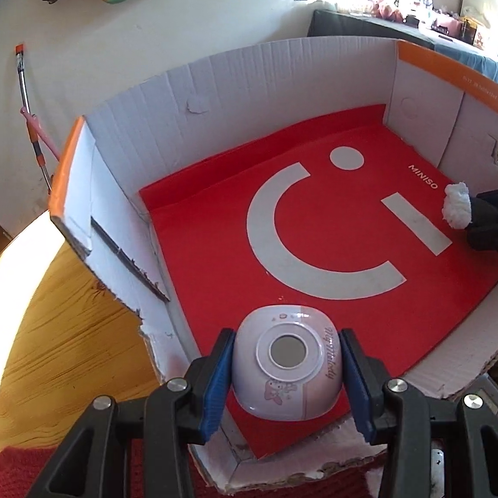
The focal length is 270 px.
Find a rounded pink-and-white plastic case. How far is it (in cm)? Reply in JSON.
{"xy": [289, 373], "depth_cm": 9.1}
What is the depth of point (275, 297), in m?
0.161
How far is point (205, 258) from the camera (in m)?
0.178
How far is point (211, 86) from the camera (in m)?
0.151
